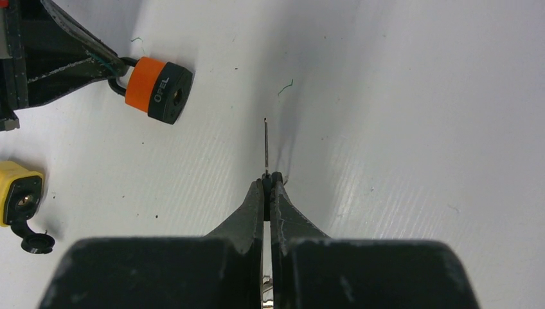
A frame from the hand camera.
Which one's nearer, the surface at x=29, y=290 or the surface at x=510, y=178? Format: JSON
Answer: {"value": "surface at x=510, y=178"}
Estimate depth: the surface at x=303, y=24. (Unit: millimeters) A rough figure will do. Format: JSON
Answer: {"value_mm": 218}
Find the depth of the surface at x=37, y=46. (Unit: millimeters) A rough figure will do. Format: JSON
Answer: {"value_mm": 159}
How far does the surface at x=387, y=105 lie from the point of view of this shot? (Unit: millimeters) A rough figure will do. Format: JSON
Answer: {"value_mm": 213}
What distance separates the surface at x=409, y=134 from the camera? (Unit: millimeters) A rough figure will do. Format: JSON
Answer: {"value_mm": 213}
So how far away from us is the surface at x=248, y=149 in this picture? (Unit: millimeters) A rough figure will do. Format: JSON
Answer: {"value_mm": 229}
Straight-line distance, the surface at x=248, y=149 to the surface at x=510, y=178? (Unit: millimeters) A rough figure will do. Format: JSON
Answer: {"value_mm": 200}
